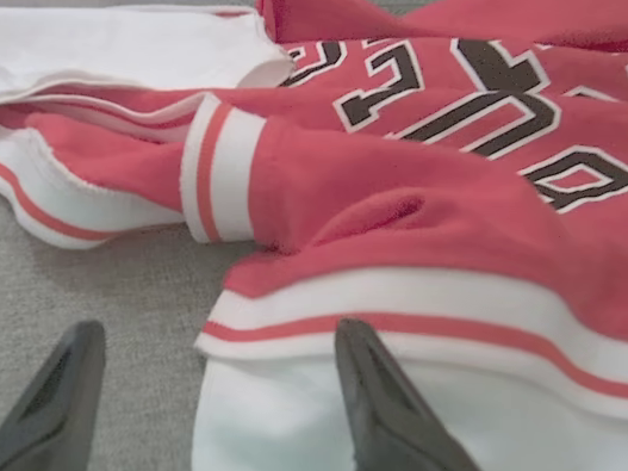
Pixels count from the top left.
the spot at pixel column 219, row 62 z-depth:
0.234 m
the spot at pixel column 399, row 463 z-depth:
0.081 m
the spot at pixel column 580, row 202 z-depth:
0.199 m
the spot at pixel column 45, row 274 z-depth:
0.149 m
